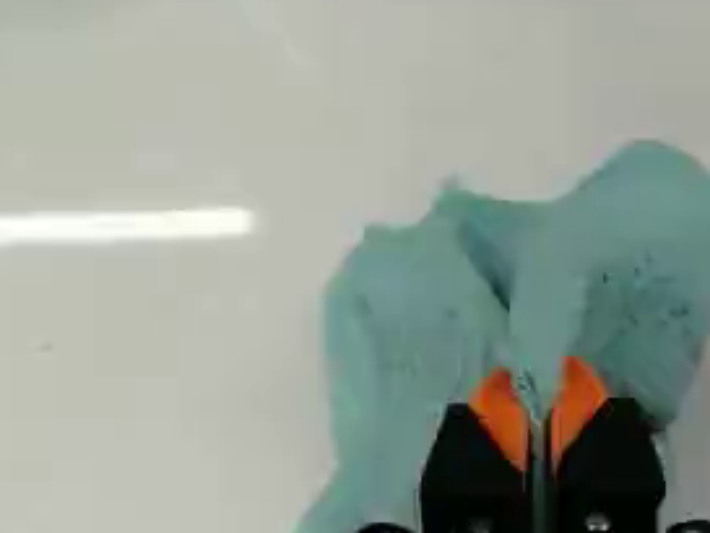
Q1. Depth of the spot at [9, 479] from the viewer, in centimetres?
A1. 35.1 cm

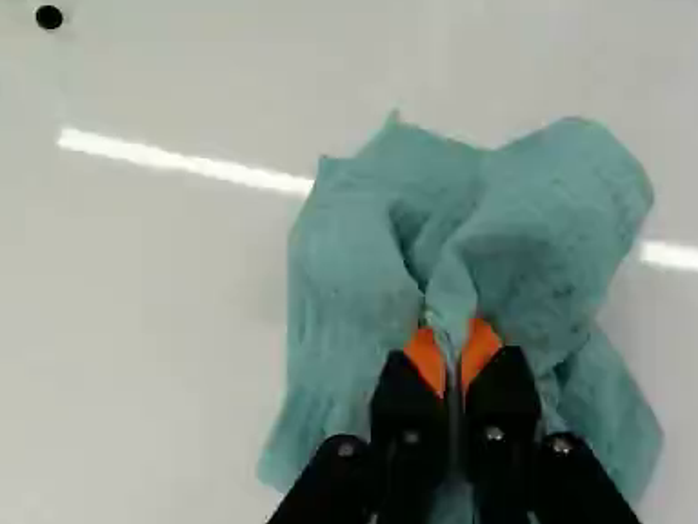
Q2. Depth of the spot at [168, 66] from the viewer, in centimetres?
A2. 31.7 cm

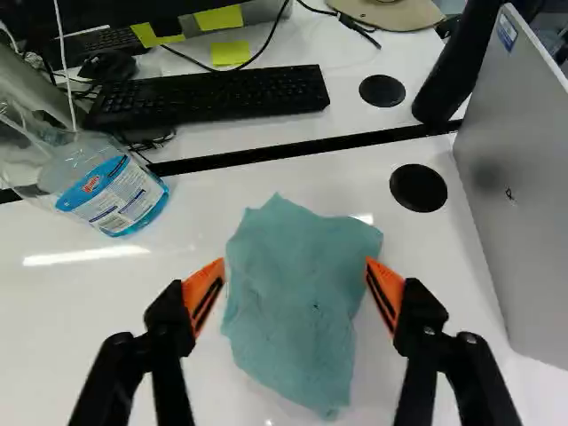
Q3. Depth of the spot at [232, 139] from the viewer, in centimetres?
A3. 38.6 cm

